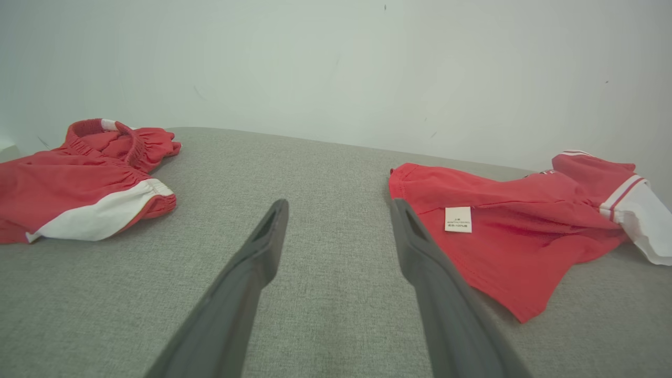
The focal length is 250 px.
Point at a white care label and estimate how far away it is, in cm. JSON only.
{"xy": [458, 214], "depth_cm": 26.4}
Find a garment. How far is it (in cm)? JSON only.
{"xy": [80, 190], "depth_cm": 20.2}
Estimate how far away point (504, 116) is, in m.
0.610
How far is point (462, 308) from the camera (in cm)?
6.1
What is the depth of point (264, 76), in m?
0.569
